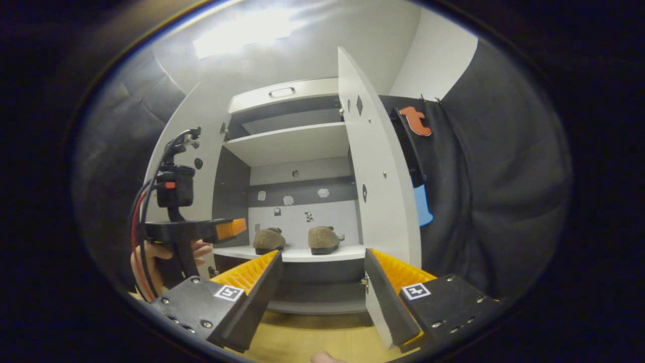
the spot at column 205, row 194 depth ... 40.5 centimeters
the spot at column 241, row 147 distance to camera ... 57.7 centimeters
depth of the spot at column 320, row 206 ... 67.3 centimeters
